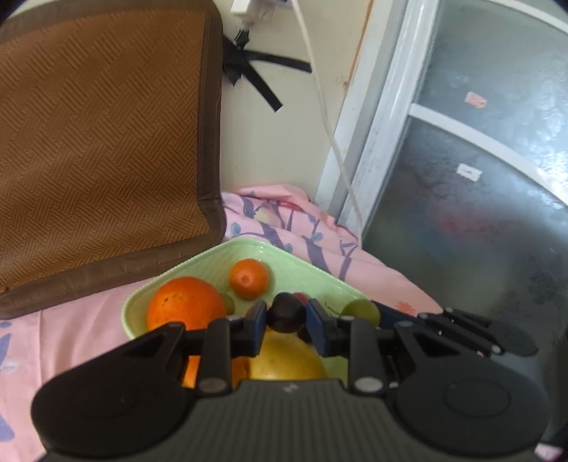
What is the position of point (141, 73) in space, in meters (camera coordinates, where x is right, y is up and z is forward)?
(-0.164, 0.187, 0.211)

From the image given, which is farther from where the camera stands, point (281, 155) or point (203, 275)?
point (281, 155)

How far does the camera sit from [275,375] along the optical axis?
0.490 feet

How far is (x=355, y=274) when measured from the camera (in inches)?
13.98

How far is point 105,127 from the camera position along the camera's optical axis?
0.221m

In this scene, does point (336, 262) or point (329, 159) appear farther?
point (329, 159)

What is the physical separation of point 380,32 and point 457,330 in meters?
0.501

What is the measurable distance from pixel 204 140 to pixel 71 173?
177 millimetres

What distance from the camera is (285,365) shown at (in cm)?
15.3

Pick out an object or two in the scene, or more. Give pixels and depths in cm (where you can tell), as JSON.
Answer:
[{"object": "pale green bowl", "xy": [311, 269], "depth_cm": 26.6}, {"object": "small dark round fruit", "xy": [285, 312], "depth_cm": 14.2}, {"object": "white cable", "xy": [329, 135]}, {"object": "brown woven mat", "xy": [103, 141], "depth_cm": 22.6}, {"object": "lime", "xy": [361, 310]}, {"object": "pink floral cloth", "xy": [64, 337]}]

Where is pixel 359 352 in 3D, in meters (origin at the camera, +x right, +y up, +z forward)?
(0.022, -0.034, 0.076)

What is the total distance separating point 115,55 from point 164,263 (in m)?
0.251

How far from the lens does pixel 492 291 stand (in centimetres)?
34.4

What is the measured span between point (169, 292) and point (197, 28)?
0.944 ft

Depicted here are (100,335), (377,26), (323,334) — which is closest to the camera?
(323,334)

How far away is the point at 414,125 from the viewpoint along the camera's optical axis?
1.271 ft

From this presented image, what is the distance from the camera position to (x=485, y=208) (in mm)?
328

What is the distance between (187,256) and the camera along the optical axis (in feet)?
1.020
